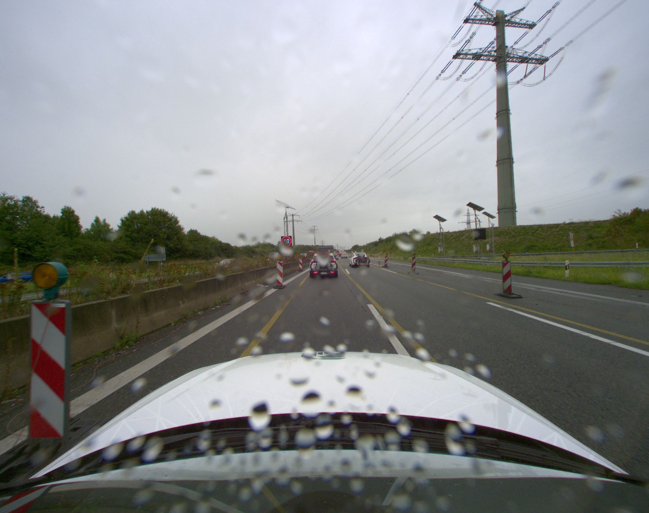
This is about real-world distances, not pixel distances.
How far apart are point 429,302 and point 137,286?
8.22m

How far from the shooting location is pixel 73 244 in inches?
1697

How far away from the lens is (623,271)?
12.6 metres

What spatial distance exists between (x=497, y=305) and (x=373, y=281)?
24.1 ft

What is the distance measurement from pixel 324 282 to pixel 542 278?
11.4 m

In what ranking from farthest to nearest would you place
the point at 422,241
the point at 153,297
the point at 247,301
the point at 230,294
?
1. the point at 422,241
2. the point at 230,294
3. the point at 247,301
4. the point at 153,297

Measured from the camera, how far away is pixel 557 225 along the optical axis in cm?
4692

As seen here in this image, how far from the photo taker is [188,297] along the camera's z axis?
265 inches

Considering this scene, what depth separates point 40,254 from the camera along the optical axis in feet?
122

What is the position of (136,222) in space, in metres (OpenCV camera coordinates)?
(-36.96, -6.58, 51.09)

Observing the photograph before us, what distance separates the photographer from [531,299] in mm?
8308

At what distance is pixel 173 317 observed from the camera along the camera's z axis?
19.6 feet

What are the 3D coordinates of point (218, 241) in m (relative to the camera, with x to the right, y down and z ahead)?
(-28.78, -3.89, 70.90)

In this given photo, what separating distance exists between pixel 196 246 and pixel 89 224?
19.4 meters

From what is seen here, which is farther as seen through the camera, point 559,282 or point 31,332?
point 559,282

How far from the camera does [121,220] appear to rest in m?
51.1

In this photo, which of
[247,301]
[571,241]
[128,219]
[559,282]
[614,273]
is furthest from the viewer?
[128,219]

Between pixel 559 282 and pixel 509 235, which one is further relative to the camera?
pixel 509 235

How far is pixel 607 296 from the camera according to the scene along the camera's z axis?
8627mm

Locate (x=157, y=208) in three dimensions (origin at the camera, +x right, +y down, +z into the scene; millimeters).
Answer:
(-35946, -10224, 56073)

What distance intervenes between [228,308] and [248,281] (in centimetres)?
408

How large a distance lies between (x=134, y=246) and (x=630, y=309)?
62396 mm

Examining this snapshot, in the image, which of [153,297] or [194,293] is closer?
[153,297]
